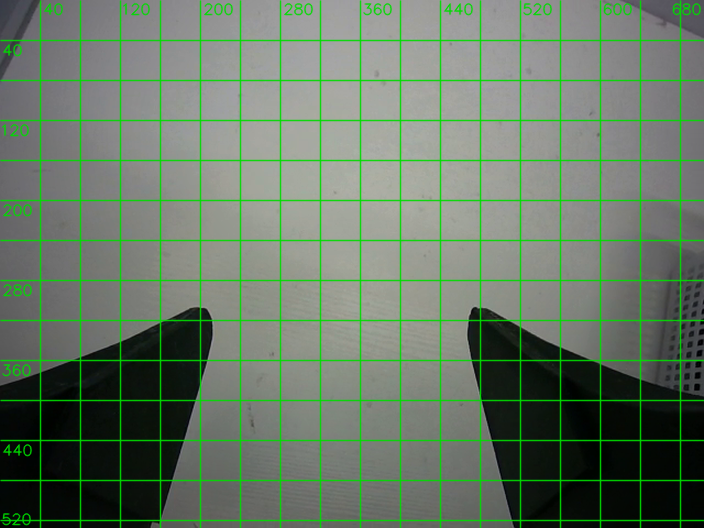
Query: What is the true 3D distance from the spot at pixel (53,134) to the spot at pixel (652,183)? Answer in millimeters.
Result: About 604 millimeters
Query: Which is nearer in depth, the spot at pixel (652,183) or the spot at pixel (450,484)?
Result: The spot at pixel (450,484)
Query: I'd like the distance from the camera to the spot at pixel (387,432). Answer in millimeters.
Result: About 356 millimeters
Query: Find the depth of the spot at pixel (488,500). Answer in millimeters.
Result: About 364 millimeters
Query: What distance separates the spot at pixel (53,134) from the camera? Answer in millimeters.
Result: About 342 millimeters
